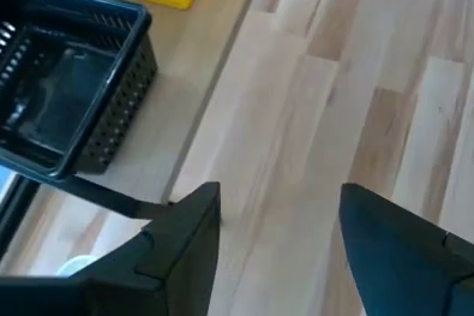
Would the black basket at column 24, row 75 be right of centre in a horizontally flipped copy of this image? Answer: Yes
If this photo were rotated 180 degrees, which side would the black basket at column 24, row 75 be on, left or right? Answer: Right
